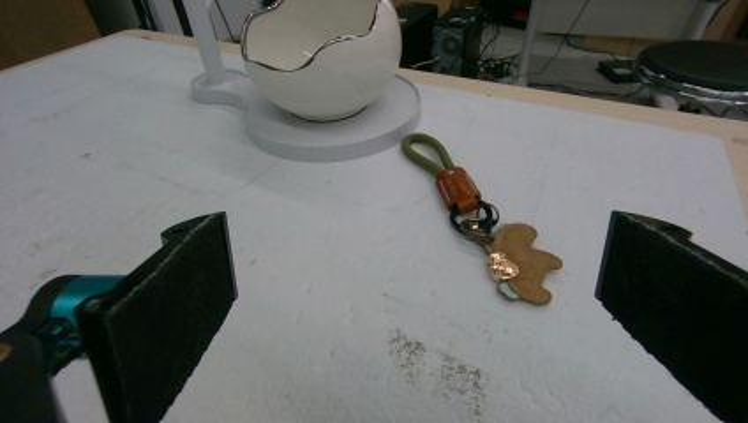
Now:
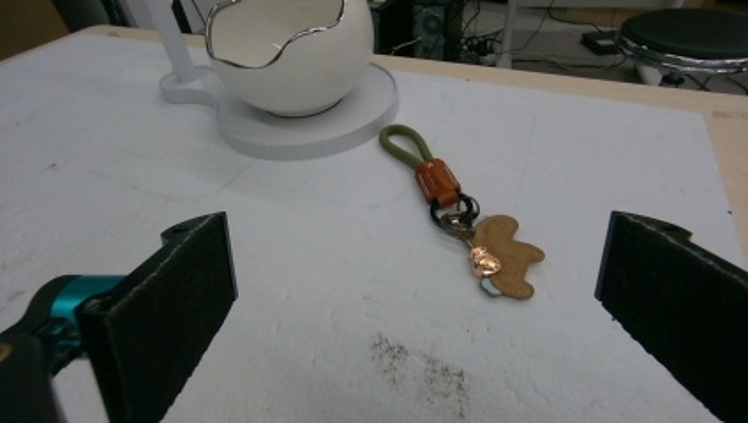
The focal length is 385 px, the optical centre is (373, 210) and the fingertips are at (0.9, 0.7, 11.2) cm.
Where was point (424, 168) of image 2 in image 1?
[445, 175]
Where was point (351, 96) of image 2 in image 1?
[376, 104]
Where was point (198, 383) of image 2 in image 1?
[218, 367]
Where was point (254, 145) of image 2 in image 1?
[280, 145]
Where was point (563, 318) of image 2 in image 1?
[580, 324]
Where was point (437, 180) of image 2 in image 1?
[458, 188]
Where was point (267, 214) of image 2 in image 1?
[290, 211]
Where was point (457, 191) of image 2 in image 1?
[477, 198]
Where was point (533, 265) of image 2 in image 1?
[551, 272]
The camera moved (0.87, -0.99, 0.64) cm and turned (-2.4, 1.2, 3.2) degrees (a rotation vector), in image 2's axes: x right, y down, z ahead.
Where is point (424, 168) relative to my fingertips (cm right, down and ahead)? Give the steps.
In image 1: (445, 175)
Lens distortion: small
With the camera's turn undone = (445, 175) rotated by (2.4, -1.2, -3.2) degrees = (435, 155)
Shift in y = 155 - 168 = -13 px
Pixels from centre = 155 - 210 = -55 px
Depth = (focal length × move down - pixels from centre × move ahead) / shift = (385 × (-0.99) - (-55) × 0.64) / (-13) = (-381.15 - (-35.2)) / (-13) = -345.95 / (-13) = 26.6 cm
Right of the camera = (x - centre x) × depth / focal length = (424 - 373) × 26.6 / 385 = 3.5 cm
Down from the camera = (y - centre y) × depth / focal length = (168 - 210) × 26.6 / 385 = -2.9 cm
From the fingertips = (right, down, depth) - fingertips = (3.5, -2.9, 26.6) - (0.9, 0.7, 11.2) = (2.6, -3.6, 15.4) cm
Between the fingers? no
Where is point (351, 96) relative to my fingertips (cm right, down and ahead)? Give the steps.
In image 1: (376, 104)
Lens distortion: small
With the camera's turn undone = (376, 104) rotated by (2.4, -1.2, -3.2) degrees = (361, 87)
Shift in x = 361 - 351 = 10 px
Pixels from centre = 361 - 373 = -12 px
Depth = (focal length × move right - pixels from centre × move ahead) / shift = (385 × 0.87 - (-12) × 0.64) / 10 = (334.95 - (-7.68)) / 10 = 342.63 / 10 = 34.3 cm
Right of the camera ≈ -1.9 cm
Down from the camera ≈ -10.3 cm
From the fingertips = (right, down, depth) - fingertips = (-1.9, -10.3, 34.3) - (0.9, 0.7, 11.2) = (-2.8, -11.0, 23.1) cm
Between the fingers? no
